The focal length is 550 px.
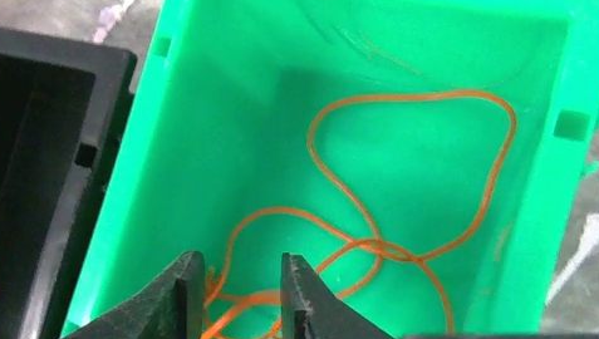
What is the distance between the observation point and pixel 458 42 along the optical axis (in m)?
0.160

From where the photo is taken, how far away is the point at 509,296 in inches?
4.91

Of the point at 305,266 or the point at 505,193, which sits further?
the point at 505,193

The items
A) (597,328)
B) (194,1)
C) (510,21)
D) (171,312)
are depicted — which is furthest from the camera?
(597,328)

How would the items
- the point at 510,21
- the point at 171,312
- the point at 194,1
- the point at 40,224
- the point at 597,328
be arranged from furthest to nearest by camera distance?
1. the point at 40,224
2. the point at 597,328
3. the point at 194,1
4. the point at 510,21
5. the point at 171,312

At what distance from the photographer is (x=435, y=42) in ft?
0.540

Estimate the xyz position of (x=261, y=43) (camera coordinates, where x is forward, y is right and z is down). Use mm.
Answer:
(199, -14, -45)

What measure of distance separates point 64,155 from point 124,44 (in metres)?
0.061

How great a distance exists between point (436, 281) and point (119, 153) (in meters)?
0.119

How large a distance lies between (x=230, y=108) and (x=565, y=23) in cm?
10.8

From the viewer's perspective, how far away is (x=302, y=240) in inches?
8.54

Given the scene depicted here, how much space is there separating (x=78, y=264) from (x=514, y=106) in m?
0.154

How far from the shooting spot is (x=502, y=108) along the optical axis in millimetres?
201

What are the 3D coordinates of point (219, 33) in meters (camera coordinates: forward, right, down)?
(0.176, -0.026, -0.043)

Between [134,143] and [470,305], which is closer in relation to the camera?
[134,143]

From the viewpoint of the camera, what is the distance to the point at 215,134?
192mm

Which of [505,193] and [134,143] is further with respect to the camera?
[505,193]

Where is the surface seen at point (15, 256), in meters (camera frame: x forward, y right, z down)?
(0.253, -0.138, 0.042)

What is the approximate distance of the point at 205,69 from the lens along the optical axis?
175 mm

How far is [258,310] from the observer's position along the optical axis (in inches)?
8.50

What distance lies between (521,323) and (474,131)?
98 millimetres

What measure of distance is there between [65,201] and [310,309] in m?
0.096

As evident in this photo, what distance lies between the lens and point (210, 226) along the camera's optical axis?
0.666ft
